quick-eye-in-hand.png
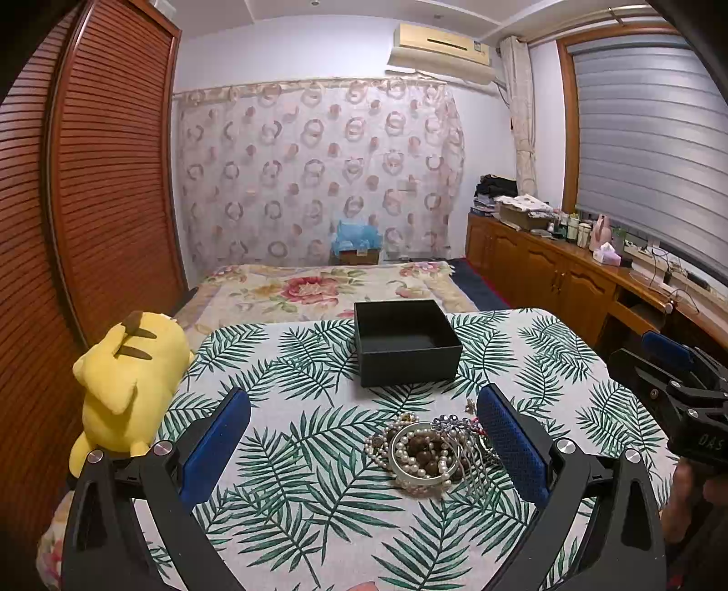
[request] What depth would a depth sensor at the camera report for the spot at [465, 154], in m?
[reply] 2.00m
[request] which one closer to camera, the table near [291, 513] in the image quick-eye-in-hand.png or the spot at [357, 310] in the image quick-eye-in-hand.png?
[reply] the table near [291, 513] in the image quick-eye-in-hand.png
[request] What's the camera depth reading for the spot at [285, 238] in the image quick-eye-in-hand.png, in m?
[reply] 2.12m
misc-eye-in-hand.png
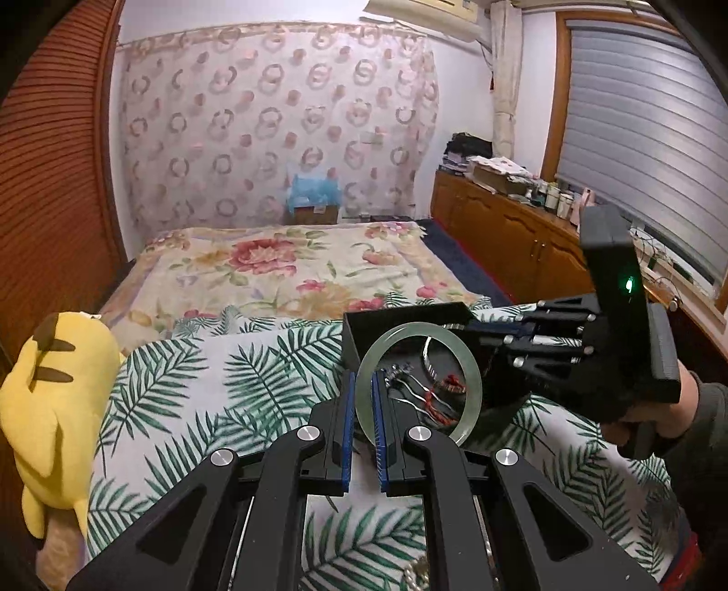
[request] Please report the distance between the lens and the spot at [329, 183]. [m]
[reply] 1.85m
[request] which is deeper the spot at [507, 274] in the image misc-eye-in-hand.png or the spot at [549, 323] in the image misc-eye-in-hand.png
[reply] the spot at [507, 274] in the image misc-eye-in-hand.png
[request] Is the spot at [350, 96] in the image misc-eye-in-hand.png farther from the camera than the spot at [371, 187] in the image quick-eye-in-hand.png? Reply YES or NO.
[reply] NO
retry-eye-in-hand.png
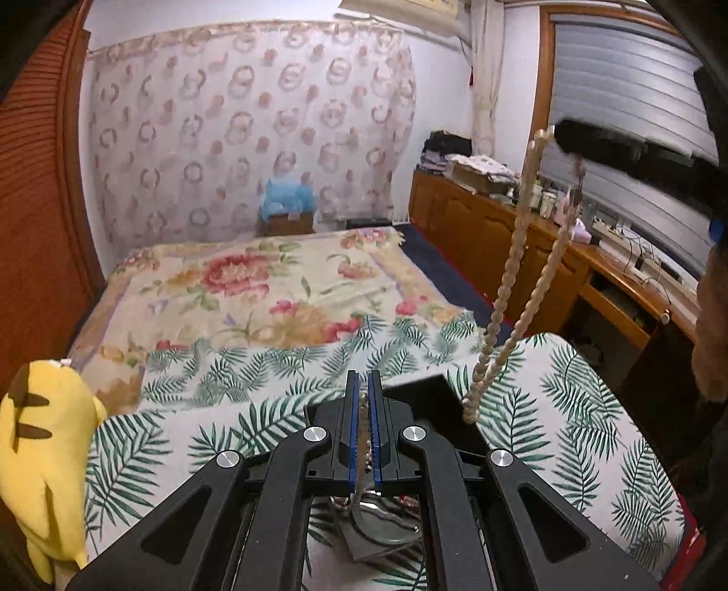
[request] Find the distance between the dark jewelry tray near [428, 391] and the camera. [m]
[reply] 0.24m
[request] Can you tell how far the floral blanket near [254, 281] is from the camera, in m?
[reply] 0.94m
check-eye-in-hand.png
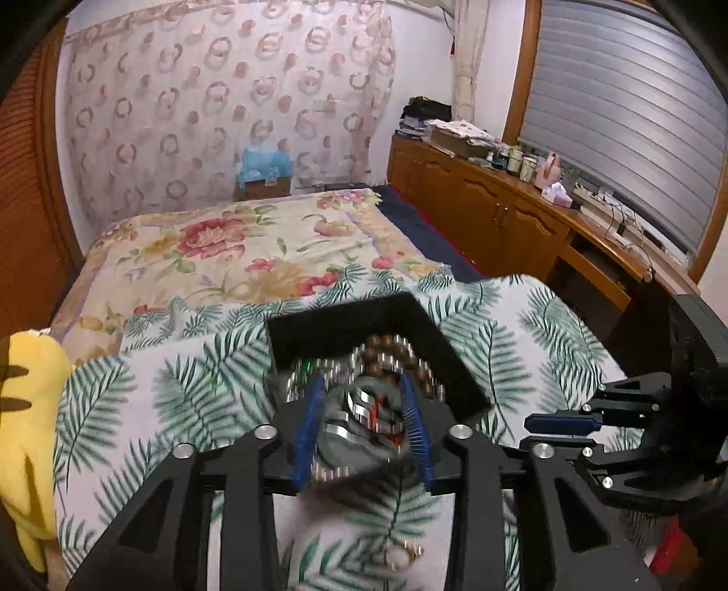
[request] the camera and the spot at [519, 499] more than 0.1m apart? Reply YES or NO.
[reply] NO
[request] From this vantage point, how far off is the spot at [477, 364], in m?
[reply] 0.26m
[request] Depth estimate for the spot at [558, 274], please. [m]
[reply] 1.14m
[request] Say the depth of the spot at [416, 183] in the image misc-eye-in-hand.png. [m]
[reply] 2.07m
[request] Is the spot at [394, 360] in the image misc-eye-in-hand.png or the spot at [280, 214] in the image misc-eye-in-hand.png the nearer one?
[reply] the spot at [394, 360] in the image misc-eye-in-hand.png
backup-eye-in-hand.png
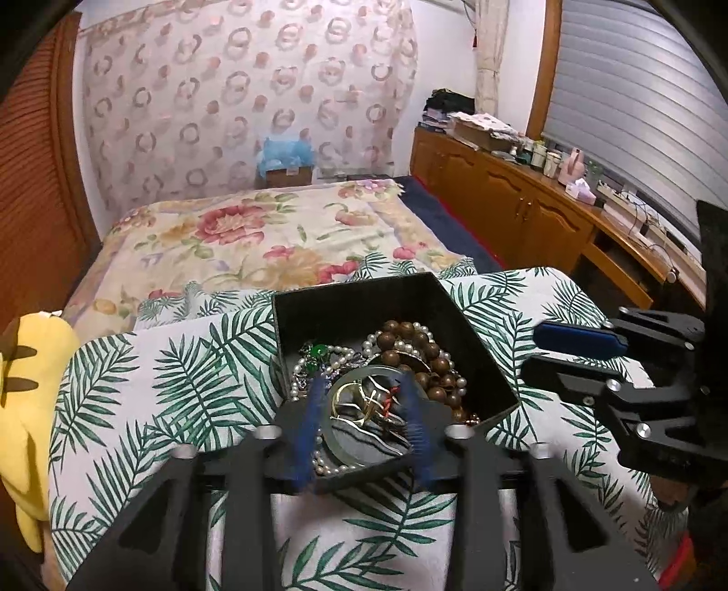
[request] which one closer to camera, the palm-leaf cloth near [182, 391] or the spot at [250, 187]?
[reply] the palm-leaf cloth near [182, 391]
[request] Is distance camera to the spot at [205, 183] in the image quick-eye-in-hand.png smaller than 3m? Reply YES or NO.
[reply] YES
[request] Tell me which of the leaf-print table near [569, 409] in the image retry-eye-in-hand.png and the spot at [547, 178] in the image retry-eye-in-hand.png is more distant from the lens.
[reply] the spot at [547, 178] in the image retry-eye-in-hand.png
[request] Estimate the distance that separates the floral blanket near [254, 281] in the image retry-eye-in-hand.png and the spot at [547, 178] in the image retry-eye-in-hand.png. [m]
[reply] 1.88m
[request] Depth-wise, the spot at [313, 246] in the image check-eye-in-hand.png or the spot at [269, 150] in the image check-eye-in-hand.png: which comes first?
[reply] the spot at [313, 246] in the image check-eye-in-hand.png
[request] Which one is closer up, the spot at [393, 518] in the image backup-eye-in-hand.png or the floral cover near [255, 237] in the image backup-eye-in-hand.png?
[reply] the spot at [393, 518] in the image backup-eye-in-hand.png
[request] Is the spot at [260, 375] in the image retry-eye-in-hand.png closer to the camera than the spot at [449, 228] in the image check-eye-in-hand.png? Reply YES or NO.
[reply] YES
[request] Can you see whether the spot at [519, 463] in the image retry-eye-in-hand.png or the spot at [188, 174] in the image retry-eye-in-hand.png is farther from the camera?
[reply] the spot at [188, 174] in the image retry-eye-in-hand.png
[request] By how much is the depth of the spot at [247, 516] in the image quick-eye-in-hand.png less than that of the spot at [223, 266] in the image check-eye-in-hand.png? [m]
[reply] 0.60m
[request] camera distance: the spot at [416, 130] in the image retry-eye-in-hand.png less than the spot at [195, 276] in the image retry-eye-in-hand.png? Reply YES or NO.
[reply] NO
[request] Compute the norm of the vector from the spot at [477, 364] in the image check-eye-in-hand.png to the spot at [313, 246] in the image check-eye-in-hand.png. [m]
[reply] 0.77m
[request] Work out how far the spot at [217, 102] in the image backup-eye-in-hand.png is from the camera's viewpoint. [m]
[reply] 1.22m
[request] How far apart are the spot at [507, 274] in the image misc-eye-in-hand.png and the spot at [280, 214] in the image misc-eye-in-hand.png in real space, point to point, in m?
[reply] 1.59m
